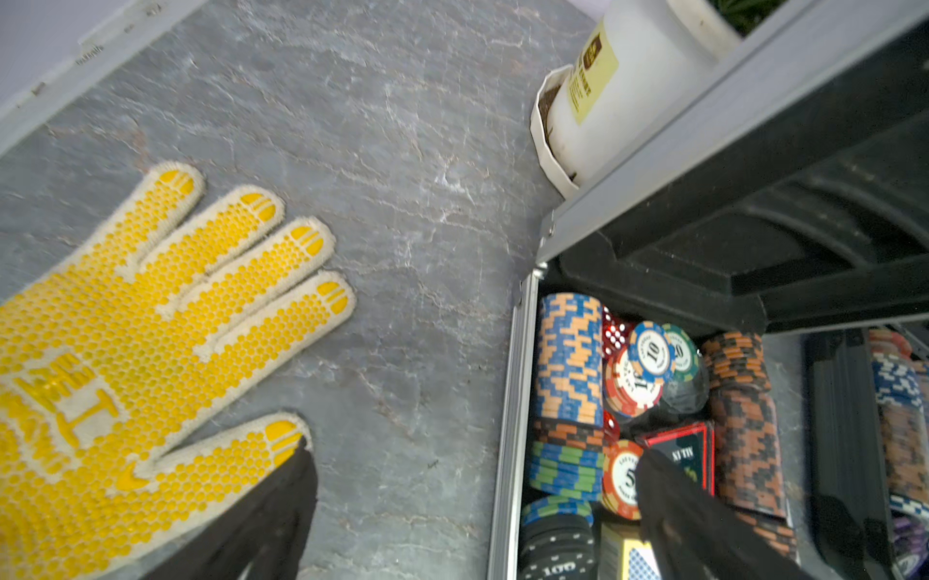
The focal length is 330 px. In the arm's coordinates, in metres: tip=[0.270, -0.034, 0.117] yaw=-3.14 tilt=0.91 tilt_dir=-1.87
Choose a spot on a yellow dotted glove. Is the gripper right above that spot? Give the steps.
Yellow dotted glove: pixel (162, 319)
Spot straight below the gripper: (402, 448)
Error right in the picture: about -0.127 m
Error up in the picture: about 0.058 m
Picture right, in the arm's axes = (cos(yaw), sin(yaw)) = (cos(-3.14), sin(-3.14)) = (-1.000, -0.002)
Picture up, in the arm's axes = (-sin(yaw), cos(yaw)) = (0.002, -1.000)
Move = error right * picture right + error up * picture up = -0.127 * (-1.000, -0.002) + 0.058 * (0.002, -1.000) = (0.127, -0.058) m
Goal = tip + move = (0.270, -0.034) + (0.127, -0.058) = (0.397, -0.092) m
Distance to move = sqrt(0.127^2 + (-0.058)^2) = 0.140 m
Lined up (within 0.02 m)? 0.140 >= 0.02, so no
